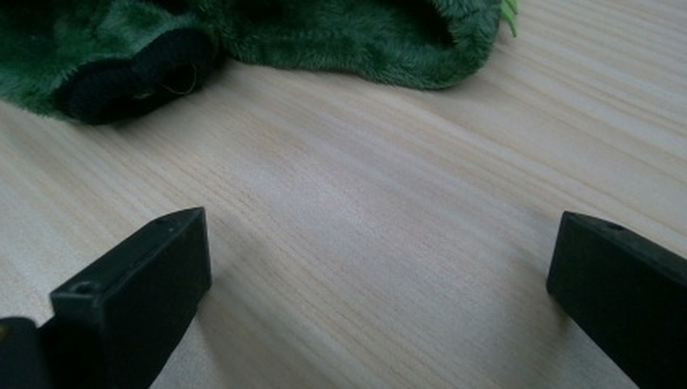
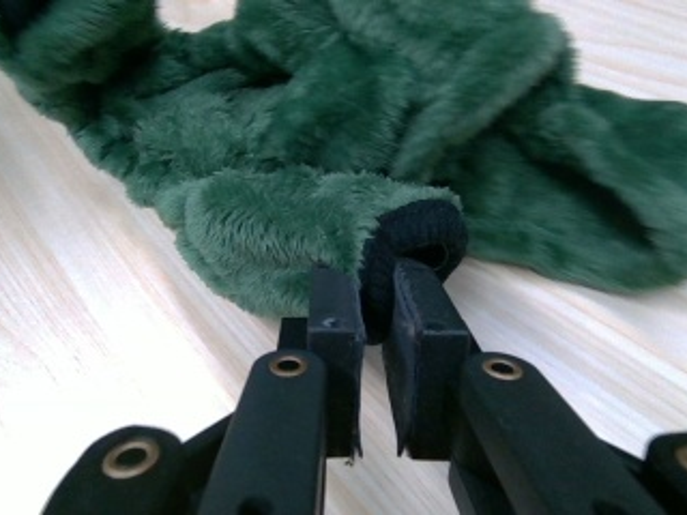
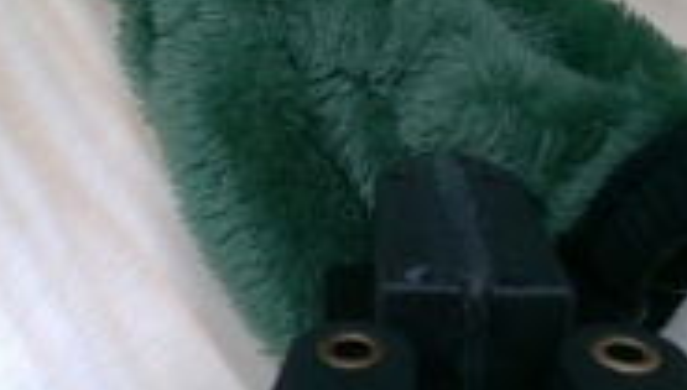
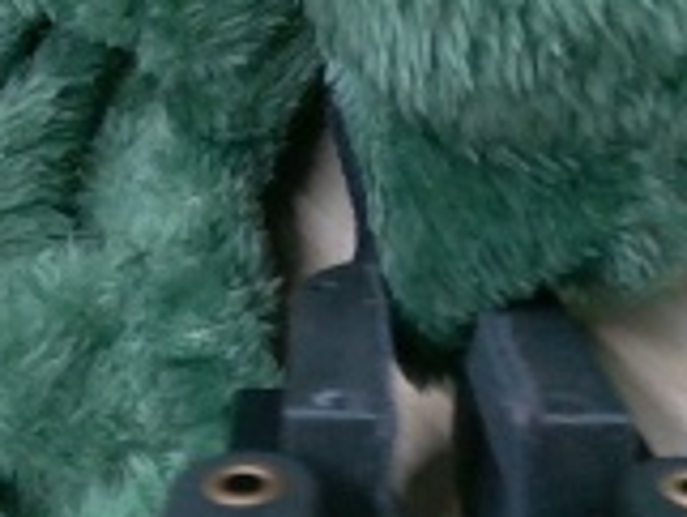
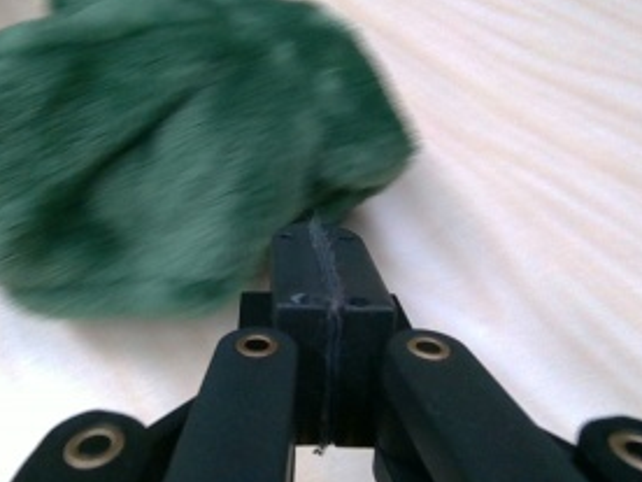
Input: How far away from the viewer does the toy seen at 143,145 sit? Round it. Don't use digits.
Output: Five inches.
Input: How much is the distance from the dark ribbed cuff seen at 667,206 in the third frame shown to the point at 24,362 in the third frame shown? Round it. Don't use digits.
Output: Four inches.
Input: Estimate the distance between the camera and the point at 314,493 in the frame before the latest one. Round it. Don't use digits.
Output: Three inches.
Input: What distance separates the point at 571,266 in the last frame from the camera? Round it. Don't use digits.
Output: Seven inches.
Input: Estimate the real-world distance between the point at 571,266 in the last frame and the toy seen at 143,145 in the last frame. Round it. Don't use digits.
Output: Six inches.
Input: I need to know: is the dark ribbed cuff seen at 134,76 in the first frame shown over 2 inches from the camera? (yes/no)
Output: Yes.
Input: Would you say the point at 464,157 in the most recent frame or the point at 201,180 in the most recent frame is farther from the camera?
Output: The point at 464,157 in the most recent frame.
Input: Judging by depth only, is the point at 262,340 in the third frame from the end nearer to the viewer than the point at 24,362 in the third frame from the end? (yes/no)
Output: Yes.
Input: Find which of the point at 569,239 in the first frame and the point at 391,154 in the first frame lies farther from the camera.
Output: The point at 391,154 in the first frame.
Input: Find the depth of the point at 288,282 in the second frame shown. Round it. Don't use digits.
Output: Four inches.
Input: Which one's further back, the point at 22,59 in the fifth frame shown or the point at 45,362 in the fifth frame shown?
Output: The point at 45,362 in the fifth frame shown.
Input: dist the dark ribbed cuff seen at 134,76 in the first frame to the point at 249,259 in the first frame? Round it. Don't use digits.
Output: Three inches.
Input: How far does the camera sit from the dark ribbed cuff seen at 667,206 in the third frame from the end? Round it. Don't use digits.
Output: Three inches.
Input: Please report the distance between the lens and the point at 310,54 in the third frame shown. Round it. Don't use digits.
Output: Four inches.
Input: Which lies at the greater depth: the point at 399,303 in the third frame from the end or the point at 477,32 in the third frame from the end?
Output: The point at 477,32 in the third frame from the end.
